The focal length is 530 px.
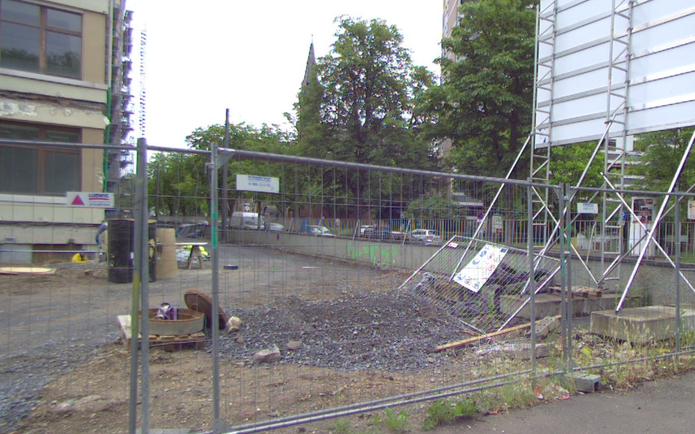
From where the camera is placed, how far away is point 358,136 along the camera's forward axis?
3106 centimetres

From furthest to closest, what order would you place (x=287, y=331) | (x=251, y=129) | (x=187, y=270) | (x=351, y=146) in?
(x=251, y=129), (x=351, y=146), (x=187, y=270), (x=287, y=331)

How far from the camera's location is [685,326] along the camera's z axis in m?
7.12

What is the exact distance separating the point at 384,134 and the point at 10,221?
1638 centimetres

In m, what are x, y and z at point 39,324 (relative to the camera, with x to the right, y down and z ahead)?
(-4.29, 1.48, 7.99)

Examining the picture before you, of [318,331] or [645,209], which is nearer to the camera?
[318,331]

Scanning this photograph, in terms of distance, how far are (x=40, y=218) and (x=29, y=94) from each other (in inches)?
169

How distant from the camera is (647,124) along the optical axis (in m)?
9.50

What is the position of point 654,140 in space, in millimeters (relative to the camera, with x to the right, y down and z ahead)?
(18534, -4522, 29953)

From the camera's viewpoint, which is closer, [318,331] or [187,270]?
[318,331]

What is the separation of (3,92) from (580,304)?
20586 mm

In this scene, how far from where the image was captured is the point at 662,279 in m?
9.34

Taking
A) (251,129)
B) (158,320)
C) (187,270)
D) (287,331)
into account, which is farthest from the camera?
(251,129)

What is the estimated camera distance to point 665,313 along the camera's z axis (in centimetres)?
703

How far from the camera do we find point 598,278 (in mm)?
9679

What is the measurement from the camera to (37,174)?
2104cm

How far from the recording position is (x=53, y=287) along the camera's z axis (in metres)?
12.0

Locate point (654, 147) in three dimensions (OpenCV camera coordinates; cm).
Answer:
(1810, -401, 2925)

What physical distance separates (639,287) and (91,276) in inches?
506

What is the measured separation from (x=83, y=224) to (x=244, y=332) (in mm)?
17335

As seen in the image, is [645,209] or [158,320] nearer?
[158,320]

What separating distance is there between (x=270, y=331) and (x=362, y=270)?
1192 centimetres

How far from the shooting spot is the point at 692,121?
8.57 metres
